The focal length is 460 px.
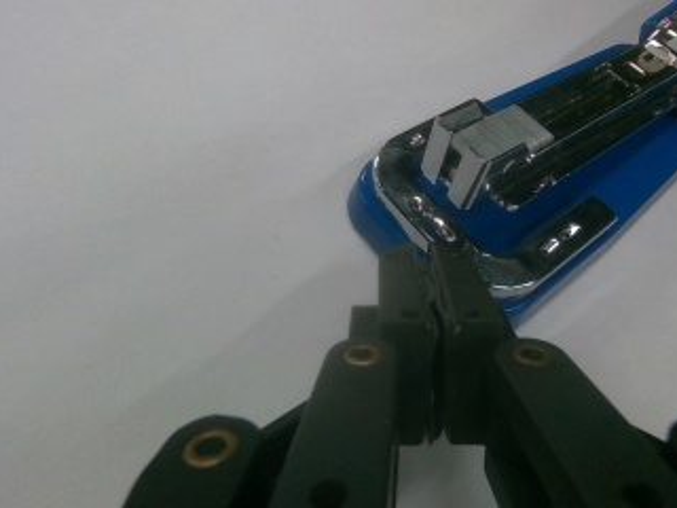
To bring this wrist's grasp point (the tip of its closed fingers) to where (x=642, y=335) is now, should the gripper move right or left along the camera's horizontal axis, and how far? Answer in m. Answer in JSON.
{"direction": "right", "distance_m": 0.059}

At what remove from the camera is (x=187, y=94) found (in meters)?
0.149

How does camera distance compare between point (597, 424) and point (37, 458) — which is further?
point (37, 458)

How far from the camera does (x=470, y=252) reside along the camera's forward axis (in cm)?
9.2

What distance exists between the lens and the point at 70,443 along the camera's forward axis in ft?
0.312

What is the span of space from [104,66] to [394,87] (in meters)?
0.094

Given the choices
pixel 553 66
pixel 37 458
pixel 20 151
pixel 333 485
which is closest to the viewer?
pixel 333 485

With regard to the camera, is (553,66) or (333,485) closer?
(333,485)

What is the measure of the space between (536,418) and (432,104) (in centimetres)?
12.3

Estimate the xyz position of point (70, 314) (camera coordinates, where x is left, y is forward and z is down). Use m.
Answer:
(0.060, 0.109, 0.014)

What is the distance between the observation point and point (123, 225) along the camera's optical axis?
12.3cm

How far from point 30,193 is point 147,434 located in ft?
0.241

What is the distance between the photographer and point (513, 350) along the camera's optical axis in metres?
0.065

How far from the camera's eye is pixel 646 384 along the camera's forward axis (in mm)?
105

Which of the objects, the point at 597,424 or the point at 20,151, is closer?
the point at 597,424

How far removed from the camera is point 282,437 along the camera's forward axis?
64 mm

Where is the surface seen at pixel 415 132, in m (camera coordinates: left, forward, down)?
(-0.021, 0.120, -0.032)

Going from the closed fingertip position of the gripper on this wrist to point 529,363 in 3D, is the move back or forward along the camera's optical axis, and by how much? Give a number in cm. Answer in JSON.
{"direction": "back", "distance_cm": 5.0}

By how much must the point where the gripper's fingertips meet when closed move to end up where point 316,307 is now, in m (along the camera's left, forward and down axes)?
(0.024, 0.000, 0.006)

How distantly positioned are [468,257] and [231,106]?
0.096m

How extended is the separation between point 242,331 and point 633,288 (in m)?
0.104

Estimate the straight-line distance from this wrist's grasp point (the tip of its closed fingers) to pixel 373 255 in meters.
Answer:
0.015

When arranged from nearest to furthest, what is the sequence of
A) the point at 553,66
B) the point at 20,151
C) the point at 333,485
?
the point at 333,485 < the point at 20,151 < the point at 553,66

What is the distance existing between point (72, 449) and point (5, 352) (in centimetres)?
2.8

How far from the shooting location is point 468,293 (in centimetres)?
7.5

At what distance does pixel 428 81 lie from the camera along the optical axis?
0.159 m

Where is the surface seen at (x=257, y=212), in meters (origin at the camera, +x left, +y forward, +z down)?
(0.022, 0.126, -0.011)
